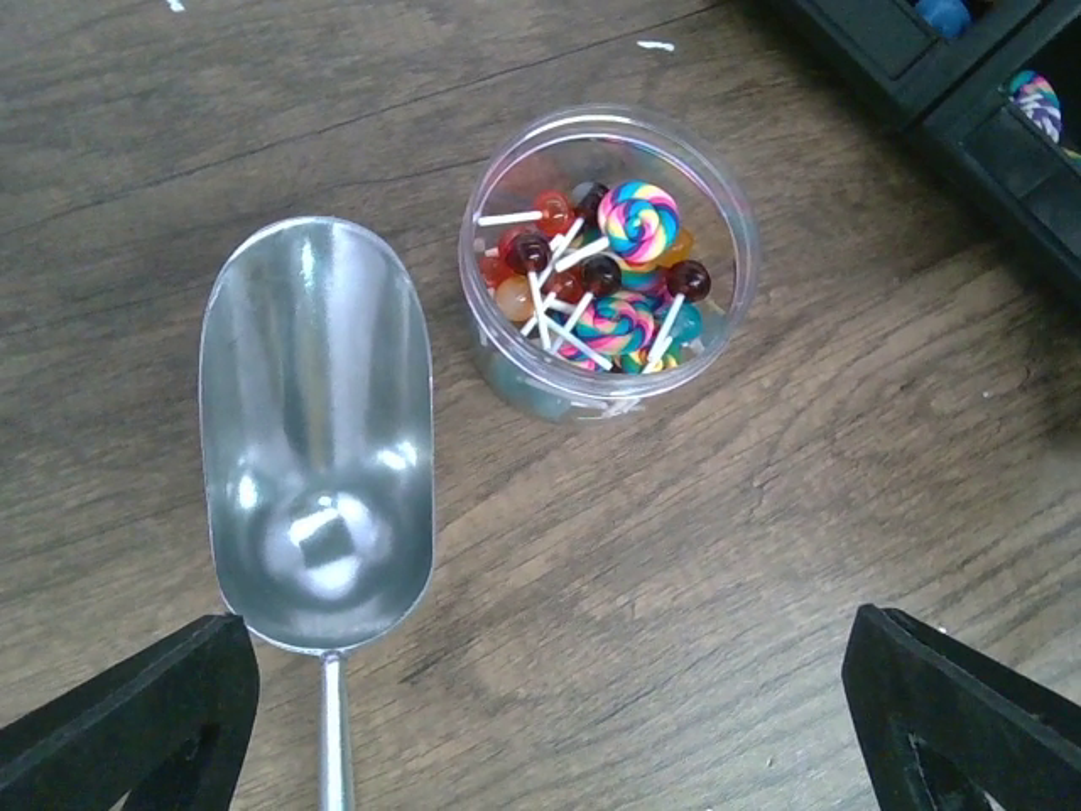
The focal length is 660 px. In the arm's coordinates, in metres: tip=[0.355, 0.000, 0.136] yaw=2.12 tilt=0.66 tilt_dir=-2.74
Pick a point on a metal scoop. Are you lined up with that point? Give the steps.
Metal scoop: pixel (313, 353)
Spot straight below the gripper: (507, 598)
Offset right in the image ≈ -0.051 m
Offset up in the image ≈ 0.062 m
Image right, in the arm's axes = (cos(yaw), sin(yaw)) = (cos(2.12), sin(2.12)) = (-0.522, 0.853)
Image up, in the arm's axes = (-sin(yaw), cos(yaw)) = (-0.853, -0.522)
Move = offset right × image right + offset up × image up = -0.051 × (-0.522, 0.853) + 0.062 × (-0.853, -0.522) = (-0.026, -0.076) m
Target = tip + move = (0.355, 0.000) + (-0.026, -0.076) = (0.329, -0.076) m
Length of the move = √((-0.026)² + (-0.076)²) = 0.080 m
Lined up (within 0.02 m)? 0.080 ≥ 0.02, so no
